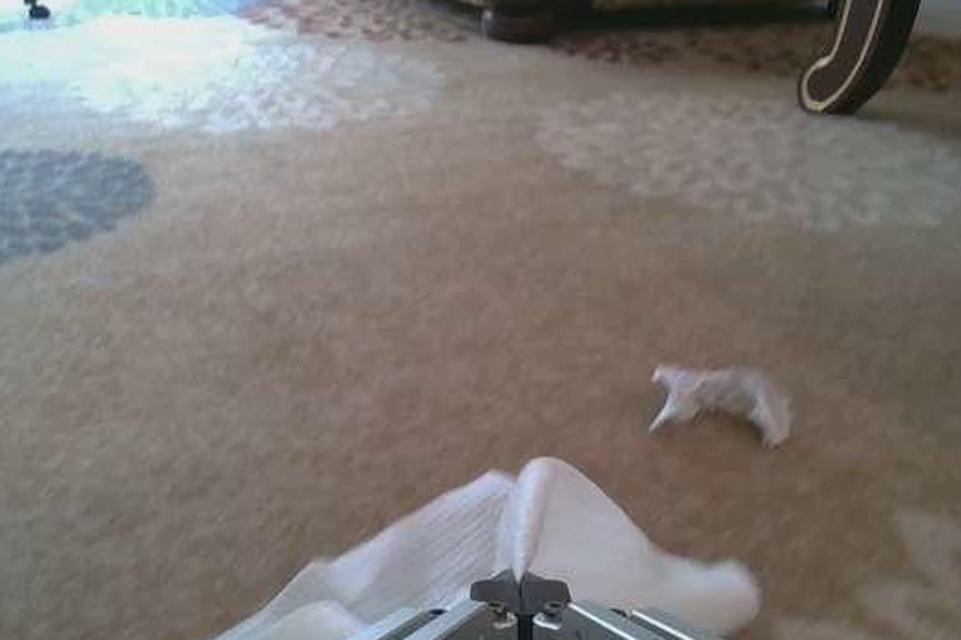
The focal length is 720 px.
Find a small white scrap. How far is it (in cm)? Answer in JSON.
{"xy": [726, 398], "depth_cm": 36.6}
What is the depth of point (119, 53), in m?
0.971
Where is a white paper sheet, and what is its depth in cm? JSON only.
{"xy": [454, 567], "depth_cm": 27.5}
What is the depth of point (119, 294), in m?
0.448
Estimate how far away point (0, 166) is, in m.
0.622
